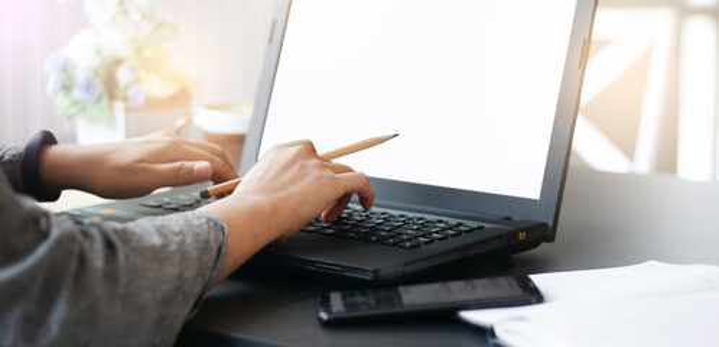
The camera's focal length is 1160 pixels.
Q: What is the longest dimension of the smartphone?
A: 13.3 cm
Q: Of the smartphone and the yellow pencil, which sits deeper in the scene?
A: the yellow pencil
